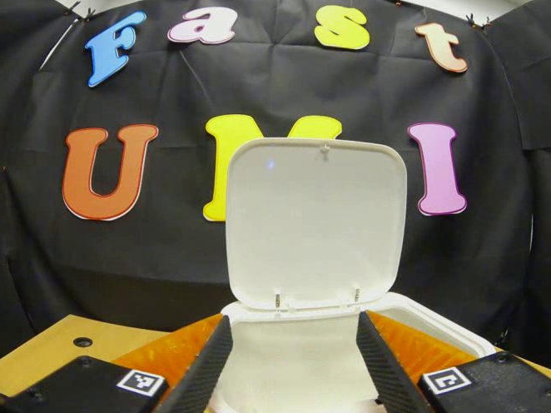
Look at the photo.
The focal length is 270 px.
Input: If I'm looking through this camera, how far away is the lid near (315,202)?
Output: approx. 24.8 cm
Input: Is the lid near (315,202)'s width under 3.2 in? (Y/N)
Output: N
